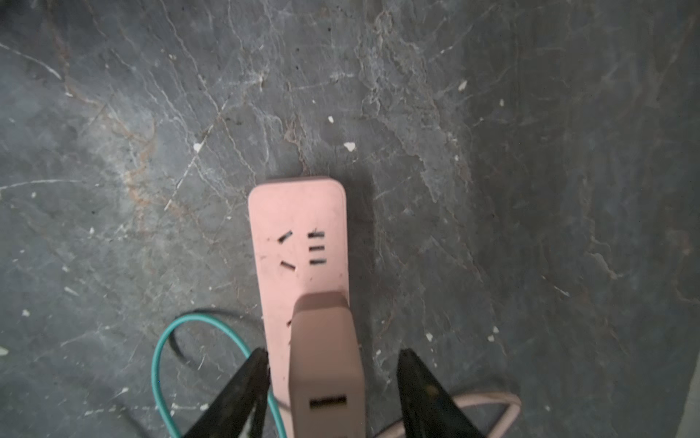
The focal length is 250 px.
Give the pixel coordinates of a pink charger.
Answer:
(326, 372)

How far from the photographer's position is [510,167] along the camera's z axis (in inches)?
5.93

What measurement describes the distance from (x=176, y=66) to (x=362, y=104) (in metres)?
0.089

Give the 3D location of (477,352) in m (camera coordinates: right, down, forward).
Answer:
(0.108, 0.094, 0.187)

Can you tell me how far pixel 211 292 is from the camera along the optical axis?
0.143m

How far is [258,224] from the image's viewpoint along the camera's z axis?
4.31 inches

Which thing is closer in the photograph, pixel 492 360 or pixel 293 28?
pixel 293 28

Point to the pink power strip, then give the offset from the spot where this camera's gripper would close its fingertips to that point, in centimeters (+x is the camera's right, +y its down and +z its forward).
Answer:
(299, 228), offset (-1.8, -4.7, 1.7)

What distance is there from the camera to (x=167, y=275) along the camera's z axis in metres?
0.136

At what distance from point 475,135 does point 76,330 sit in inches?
9.82

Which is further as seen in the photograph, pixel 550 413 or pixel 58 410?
pixel 550 413

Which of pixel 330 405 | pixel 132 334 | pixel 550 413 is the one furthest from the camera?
pixel 550 413

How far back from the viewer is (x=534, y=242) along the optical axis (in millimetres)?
168

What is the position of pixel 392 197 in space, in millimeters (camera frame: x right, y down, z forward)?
(33, -12, 144)

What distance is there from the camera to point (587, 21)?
5.30 inches

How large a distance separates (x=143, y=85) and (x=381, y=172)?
0.122 meters

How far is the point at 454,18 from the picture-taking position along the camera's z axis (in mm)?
124

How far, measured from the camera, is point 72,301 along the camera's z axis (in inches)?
5.22

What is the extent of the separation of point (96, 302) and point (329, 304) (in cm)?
13.0
